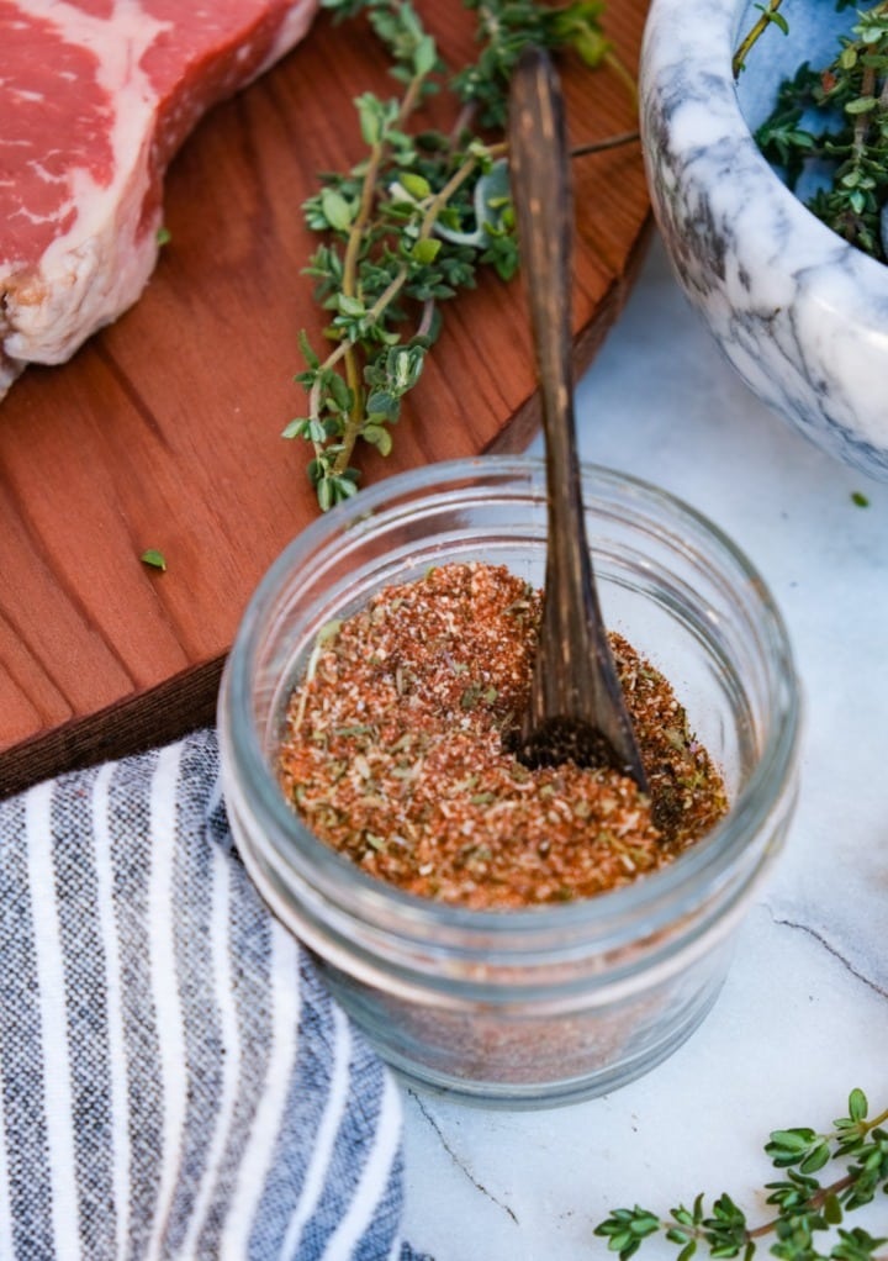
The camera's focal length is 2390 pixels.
the jar rim near [546, 914] depth (from camera)	0.28 metres.
the wooden spoon near [570, 576] depth (from camera)	0.30 metres.
the jar rim near [546, 914] span across	0.07 metres.
